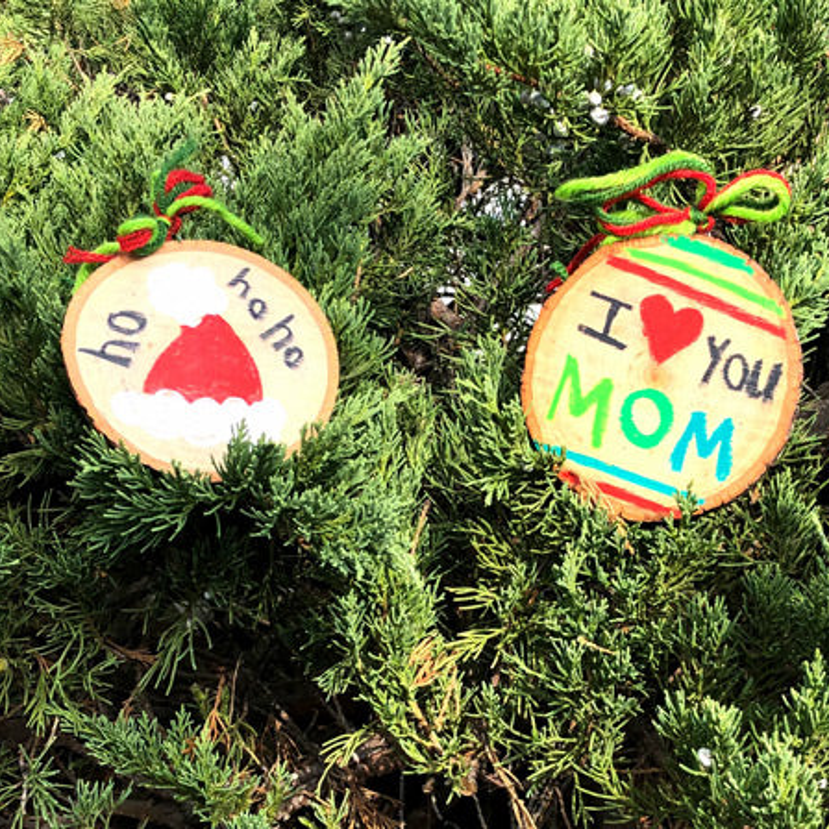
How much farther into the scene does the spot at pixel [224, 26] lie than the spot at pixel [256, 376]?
~15 centimeters

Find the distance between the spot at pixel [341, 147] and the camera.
~58 centimeters

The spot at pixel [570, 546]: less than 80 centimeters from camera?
yes

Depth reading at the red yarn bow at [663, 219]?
~52 centimeters

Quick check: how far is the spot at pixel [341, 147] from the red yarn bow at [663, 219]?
~12 centimeters

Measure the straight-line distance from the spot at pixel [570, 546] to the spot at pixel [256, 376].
~10 centimeters

